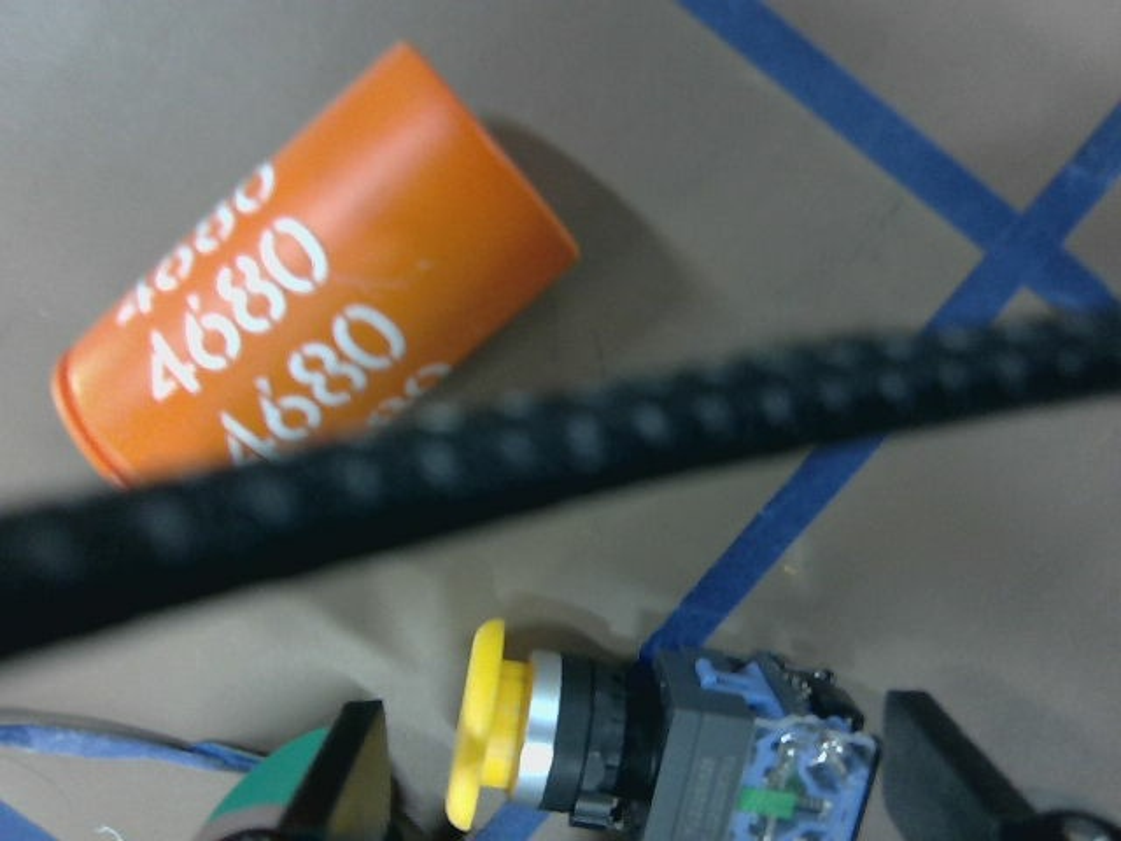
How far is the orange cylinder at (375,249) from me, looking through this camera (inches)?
4.7 in
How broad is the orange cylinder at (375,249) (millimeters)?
43 mm
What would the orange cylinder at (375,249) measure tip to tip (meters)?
0.078 m
